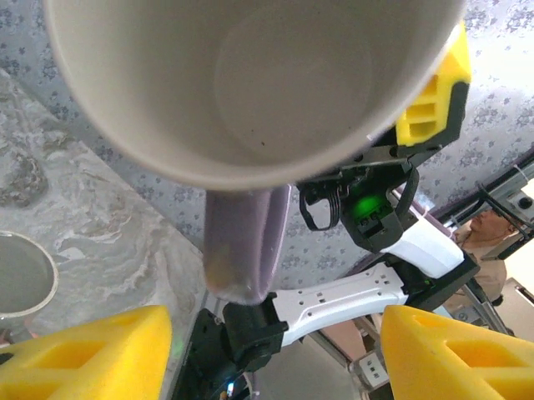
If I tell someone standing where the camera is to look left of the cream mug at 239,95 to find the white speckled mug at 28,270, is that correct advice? yes
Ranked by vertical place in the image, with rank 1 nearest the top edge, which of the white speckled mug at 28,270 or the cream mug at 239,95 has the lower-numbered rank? the cream mug
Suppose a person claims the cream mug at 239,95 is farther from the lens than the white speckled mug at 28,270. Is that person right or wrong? wrong
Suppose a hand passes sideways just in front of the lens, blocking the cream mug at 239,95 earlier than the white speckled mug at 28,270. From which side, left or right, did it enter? right
